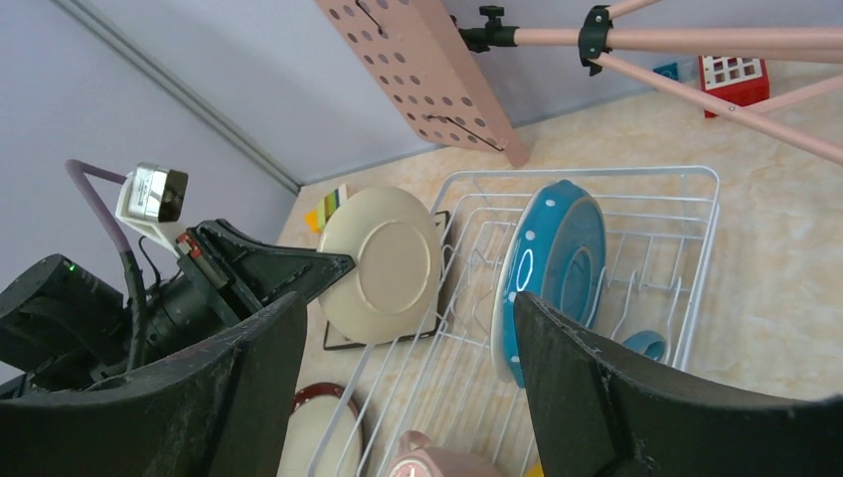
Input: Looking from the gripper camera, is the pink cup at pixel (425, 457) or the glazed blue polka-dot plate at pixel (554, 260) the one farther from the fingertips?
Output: The pink cup
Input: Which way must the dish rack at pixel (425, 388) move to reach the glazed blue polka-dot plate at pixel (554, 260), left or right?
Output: Right
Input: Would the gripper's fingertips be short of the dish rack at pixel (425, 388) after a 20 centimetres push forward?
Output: No
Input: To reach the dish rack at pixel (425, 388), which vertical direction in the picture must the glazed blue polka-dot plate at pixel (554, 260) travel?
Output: Down
